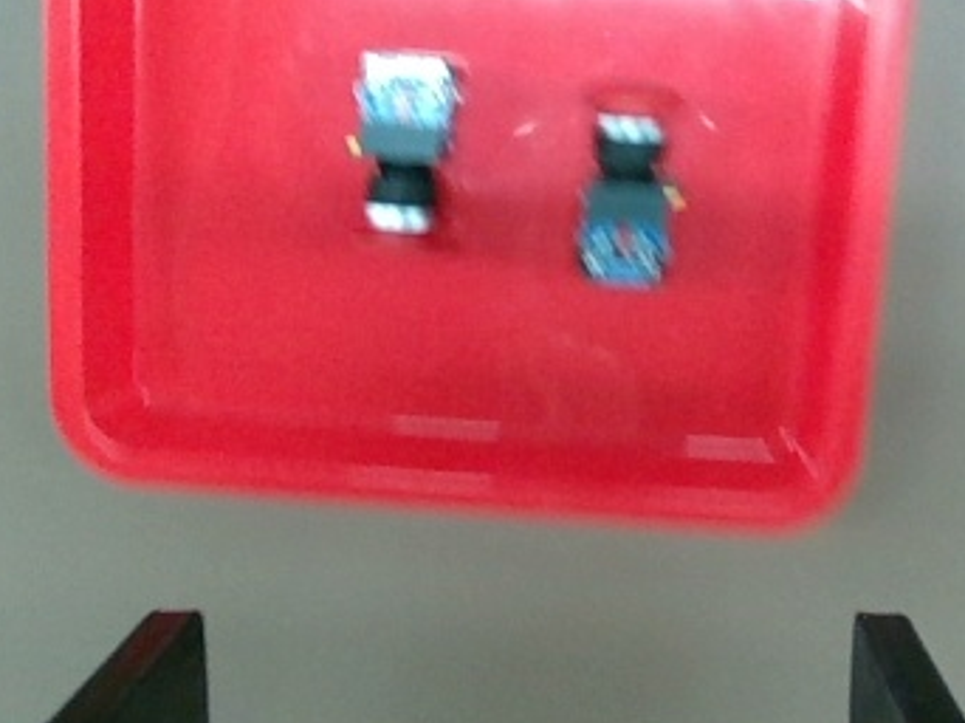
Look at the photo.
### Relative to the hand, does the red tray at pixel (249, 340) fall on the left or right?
left

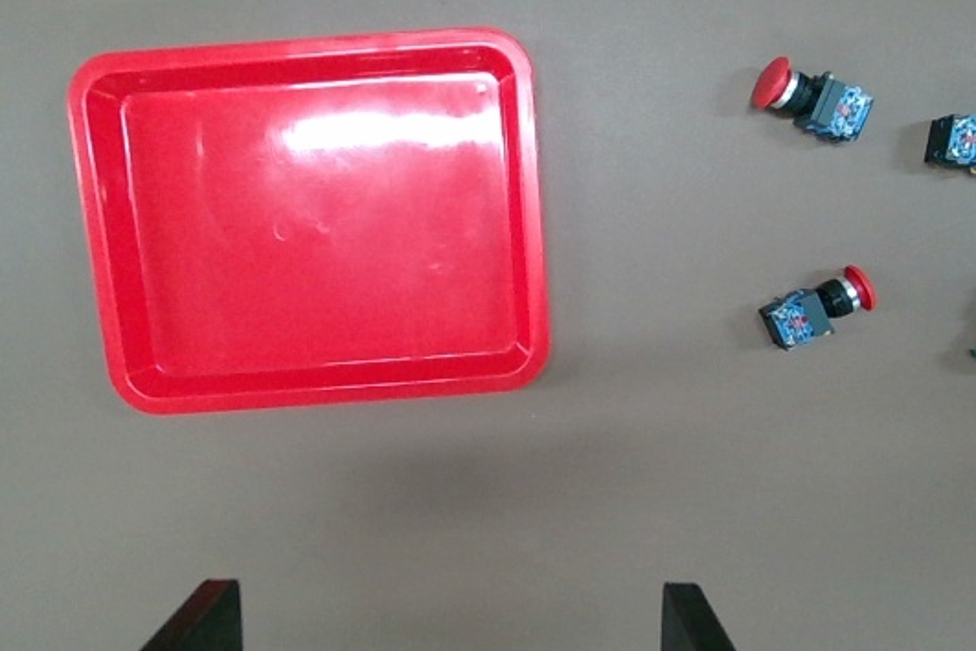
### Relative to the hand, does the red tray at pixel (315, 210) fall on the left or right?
left

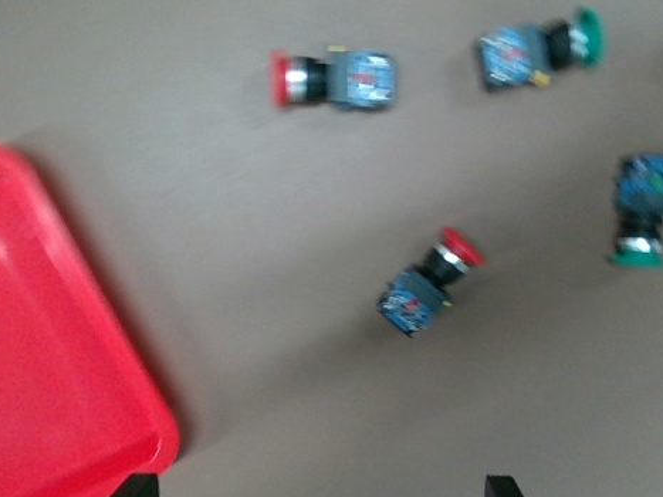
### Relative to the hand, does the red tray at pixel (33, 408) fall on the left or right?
left

